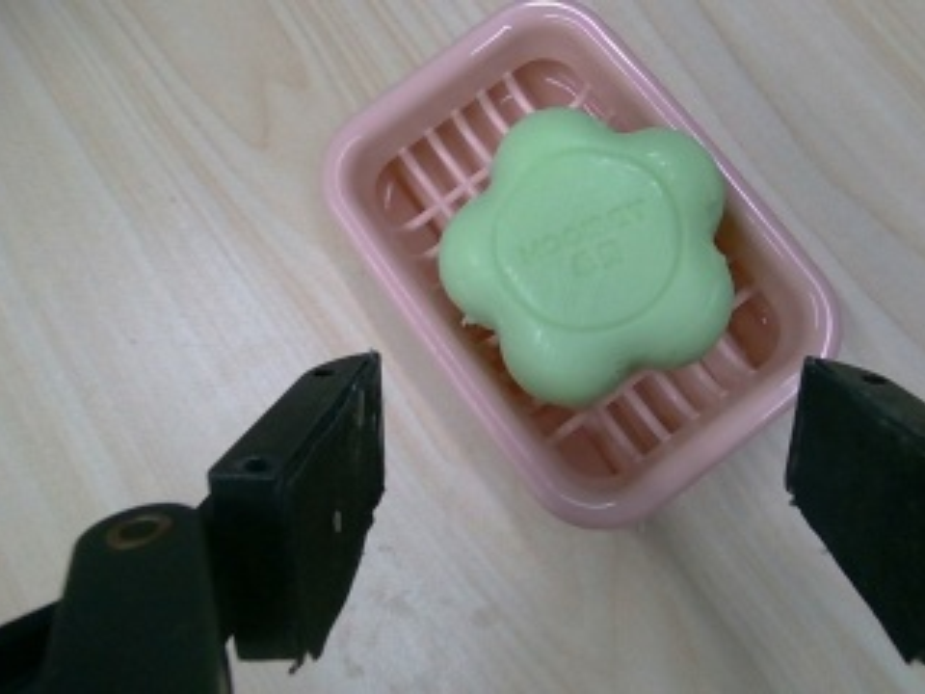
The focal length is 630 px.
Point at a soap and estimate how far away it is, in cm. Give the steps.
Pixel: (588, 258)
Edges: (506, 140), (689, 363)
Apparent size = √((689 − 506)² + (363 − 140)²) = 288 px
Real size ≈ 6.2 cm
Depth = focal length × real size ÷ apparent size = 630 × 6.2 ÷ 288 = 13.6 cm
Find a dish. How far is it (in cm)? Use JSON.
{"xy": [391, 140], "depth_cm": 16.2}
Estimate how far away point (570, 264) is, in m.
0.129
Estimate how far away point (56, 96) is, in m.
0.206
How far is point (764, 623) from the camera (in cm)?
16.5
